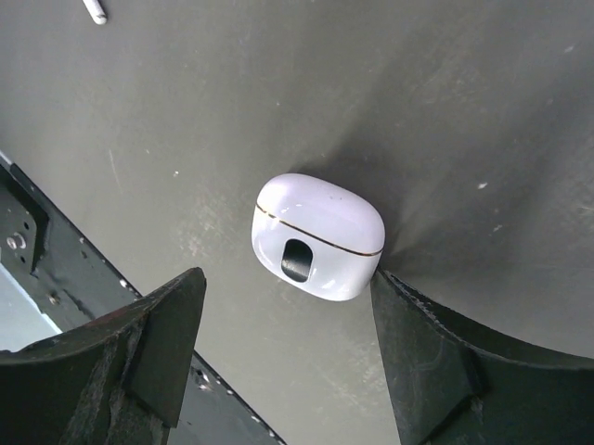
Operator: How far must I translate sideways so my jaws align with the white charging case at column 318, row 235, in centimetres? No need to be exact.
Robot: right by 1
